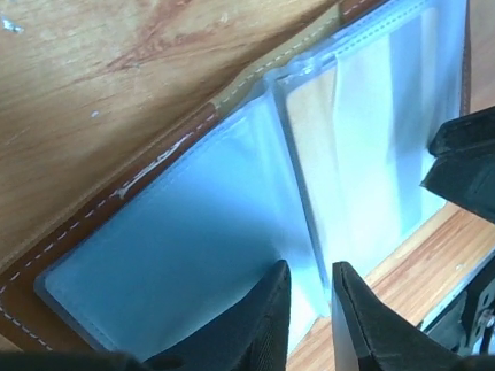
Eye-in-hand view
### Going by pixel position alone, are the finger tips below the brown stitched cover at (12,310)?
no

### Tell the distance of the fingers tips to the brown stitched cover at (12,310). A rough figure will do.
3 in

